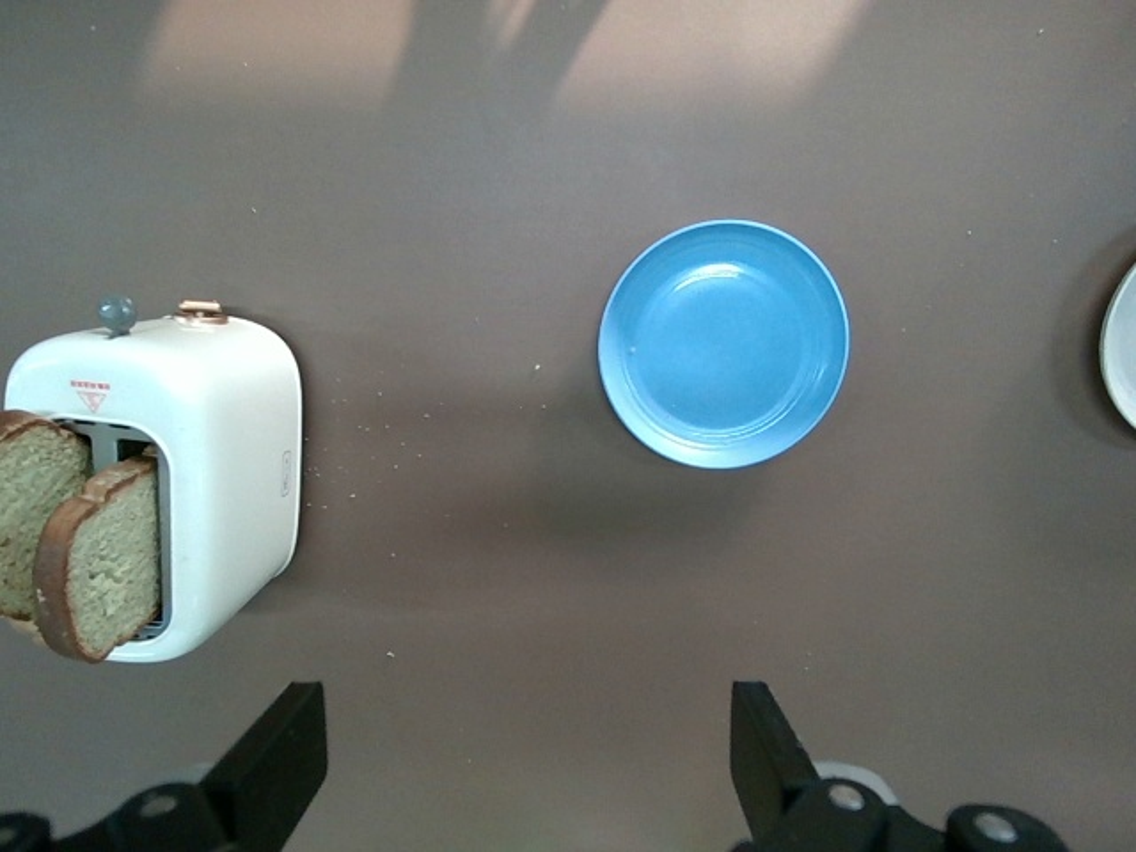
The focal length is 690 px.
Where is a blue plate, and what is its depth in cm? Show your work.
Pixel: (723, 343)
Opposite edges: (599, 345), (849, 345)
Size in the image = 849 − 599 = 250 px
Real size ≈ 19.8 cm
Depth = focal length × real size / size in the image = 690 × 19.8 / 250 = 54.6 cm
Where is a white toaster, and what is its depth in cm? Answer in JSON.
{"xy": [210, 481], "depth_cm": 44.3}
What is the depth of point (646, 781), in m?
0.67
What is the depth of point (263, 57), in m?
0.52
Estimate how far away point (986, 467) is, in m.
0.59
